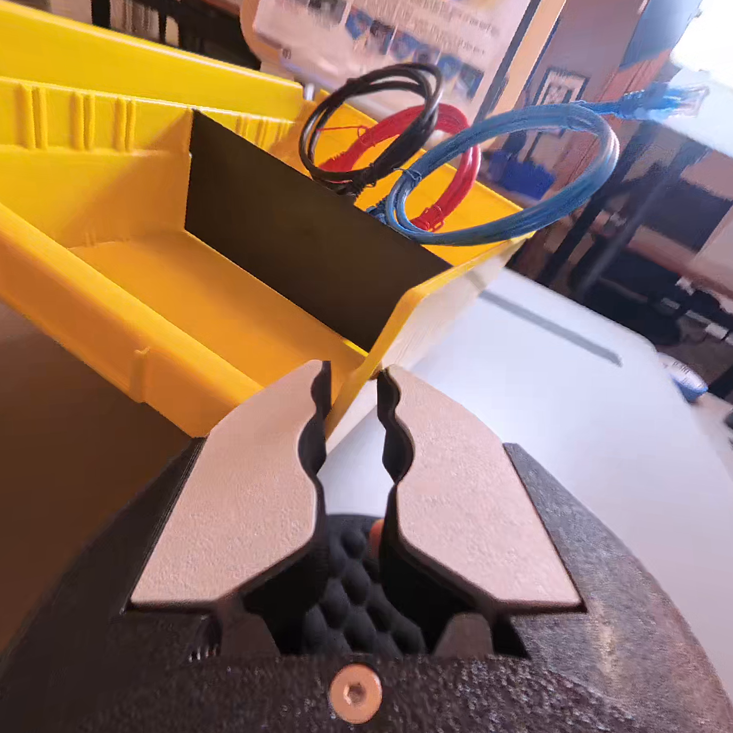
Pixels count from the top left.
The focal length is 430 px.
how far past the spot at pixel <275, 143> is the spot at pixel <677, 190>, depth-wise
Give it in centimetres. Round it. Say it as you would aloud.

one hundred eighty-nine centimetres

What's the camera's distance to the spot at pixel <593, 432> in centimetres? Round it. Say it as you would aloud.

forty-four centimetres

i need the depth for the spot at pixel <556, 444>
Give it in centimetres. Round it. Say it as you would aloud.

forty centimetres

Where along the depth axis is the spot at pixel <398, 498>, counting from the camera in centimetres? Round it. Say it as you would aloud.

eight centimetres

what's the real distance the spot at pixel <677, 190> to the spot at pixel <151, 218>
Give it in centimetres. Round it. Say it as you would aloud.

two hundred sixty-eight centimetres

